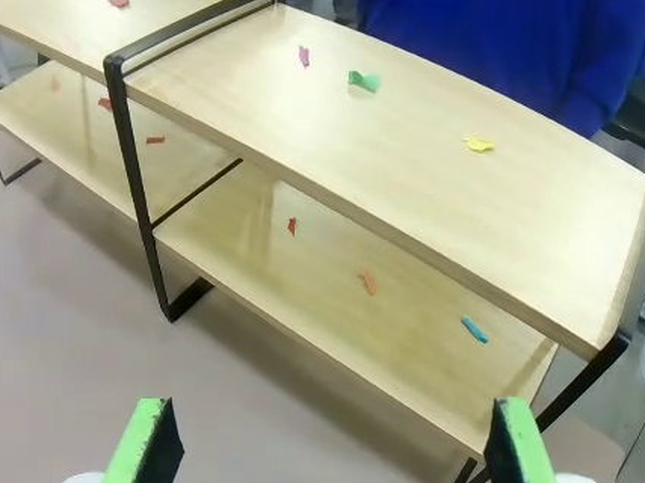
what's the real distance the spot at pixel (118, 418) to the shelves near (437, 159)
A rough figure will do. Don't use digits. Four hundred forty-five millimetres.
